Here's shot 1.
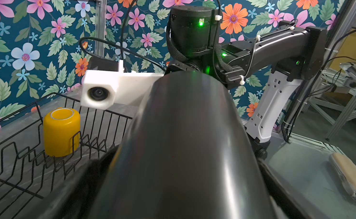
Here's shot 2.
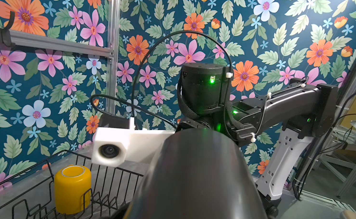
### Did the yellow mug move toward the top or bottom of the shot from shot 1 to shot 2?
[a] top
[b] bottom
[b] bottom

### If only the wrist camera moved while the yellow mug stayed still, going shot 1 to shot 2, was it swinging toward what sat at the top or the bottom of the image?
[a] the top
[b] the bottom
[a] the top

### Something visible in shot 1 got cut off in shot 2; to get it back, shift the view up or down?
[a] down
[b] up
[a] down

